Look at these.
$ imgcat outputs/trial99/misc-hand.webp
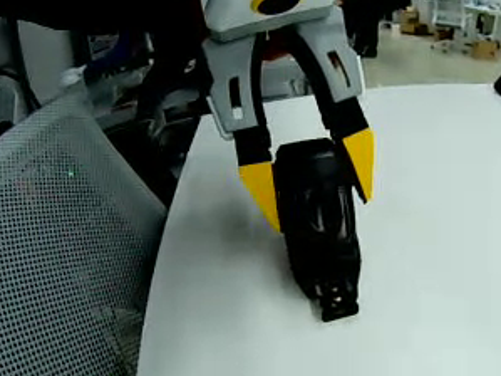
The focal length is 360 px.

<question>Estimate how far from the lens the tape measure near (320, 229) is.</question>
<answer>204 mm</answer>
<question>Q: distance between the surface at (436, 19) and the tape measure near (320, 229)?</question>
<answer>4366 mm</answer>
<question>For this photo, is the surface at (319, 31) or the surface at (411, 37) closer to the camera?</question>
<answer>the surface at (319, 31)</answer>
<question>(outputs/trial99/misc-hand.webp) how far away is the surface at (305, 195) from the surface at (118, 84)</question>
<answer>1454 mm</answer>
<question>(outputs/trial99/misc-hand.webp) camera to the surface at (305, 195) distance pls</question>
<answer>205 mm</answer>
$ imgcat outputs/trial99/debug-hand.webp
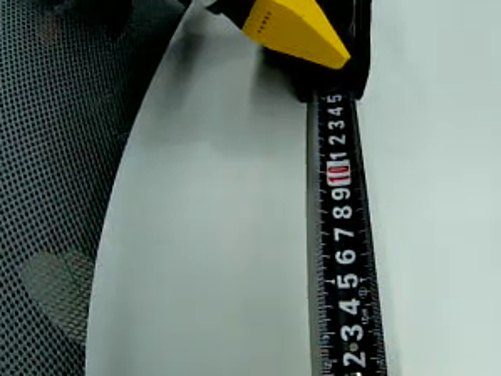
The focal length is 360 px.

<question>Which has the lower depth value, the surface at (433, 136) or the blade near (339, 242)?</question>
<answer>the blade near (339, 242)</answer>
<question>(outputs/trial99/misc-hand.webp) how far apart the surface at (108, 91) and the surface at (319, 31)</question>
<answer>1398 mm</answer>
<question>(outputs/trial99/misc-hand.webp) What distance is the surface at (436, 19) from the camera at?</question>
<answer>3466 mm</answer>
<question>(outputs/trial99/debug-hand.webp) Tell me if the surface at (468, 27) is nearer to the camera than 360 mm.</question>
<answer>yes</answer>
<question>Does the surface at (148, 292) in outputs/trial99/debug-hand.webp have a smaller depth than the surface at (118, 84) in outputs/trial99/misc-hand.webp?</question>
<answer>yes</answer>
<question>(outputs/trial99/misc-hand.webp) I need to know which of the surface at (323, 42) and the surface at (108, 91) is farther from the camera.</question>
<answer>the surface at (108, 91)</answer>
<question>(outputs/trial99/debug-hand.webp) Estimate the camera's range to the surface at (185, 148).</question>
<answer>199 mm</answer>
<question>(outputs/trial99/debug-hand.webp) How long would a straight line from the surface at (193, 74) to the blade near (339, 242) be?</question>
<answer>160 mm</answer>
